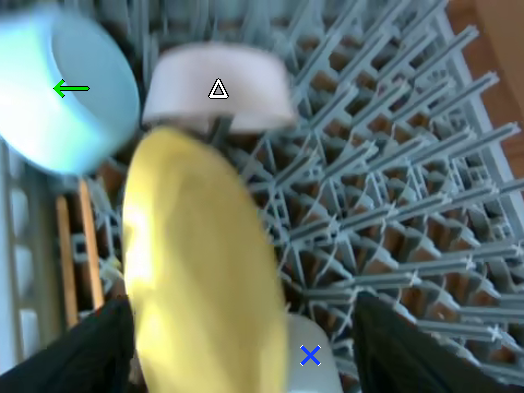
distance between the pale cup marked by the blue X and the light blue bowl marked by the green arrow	23.9 centimetres
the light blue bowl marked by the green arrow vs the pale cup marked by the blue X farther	the pale cup
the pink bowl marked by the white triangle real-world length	10.8 centimetres
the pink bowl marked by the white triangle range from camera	25.7 centimetres
